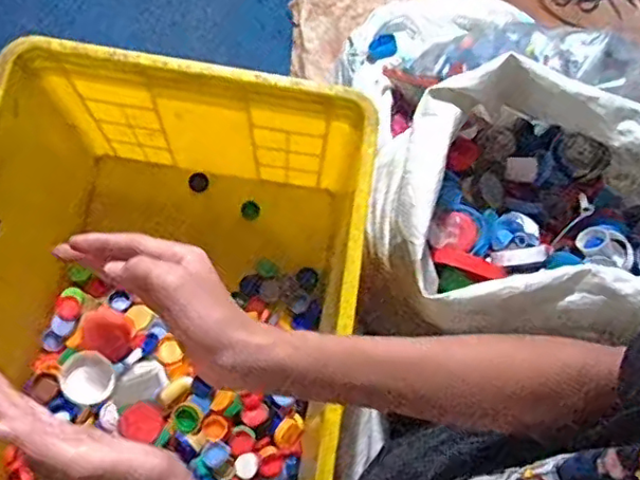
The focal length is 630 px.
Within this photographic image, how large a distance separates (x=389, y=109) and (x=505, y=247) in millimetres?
518

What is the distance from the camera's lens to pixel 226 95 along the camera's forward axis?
2.435ft

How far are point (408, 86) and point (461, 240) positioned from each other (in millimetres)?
538

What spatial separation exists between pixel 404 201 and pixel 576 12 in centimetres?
152.6

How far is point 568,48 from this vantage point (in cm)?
101.1

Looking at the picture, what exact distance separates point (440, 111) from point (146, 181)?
516 millimetres

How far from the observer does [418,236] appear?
0.640 m

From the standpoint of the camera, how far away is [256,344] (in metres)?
0.420

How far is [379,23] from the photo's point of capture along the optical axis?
1305 millimetres

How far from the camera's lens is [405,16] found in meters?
1.261

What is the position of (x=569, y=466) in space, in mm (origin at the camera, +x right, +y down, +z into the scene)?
(146, 133, 367)

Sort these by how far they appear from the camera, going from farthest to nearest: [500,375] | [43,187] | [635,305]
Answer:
[43,187]
[635,305]
[500,375]

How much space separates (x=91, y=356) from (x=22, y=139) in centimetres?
50.7

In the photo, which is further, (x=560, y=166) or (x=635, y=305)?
(x=560, y=166)

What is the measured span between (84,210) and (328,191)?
0.393 m

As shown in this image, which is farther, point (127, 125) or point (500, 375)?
point (127, 125)

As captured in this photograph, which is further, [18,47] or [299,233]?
[299,233]

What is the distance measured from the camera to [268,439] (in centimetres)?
84.2

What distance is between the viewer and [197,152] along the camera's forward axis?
3.051ft

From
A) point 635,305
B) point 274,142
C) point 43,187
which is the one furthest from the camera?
point 43,187

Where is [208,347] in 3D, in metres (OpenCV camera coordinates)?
(-0.072, 0.070, 0.409)

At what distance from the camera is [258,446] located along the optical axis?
83.6 cm

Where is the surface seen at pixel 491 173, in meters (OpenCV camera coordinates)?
(0.235, -0.091, 0.859)
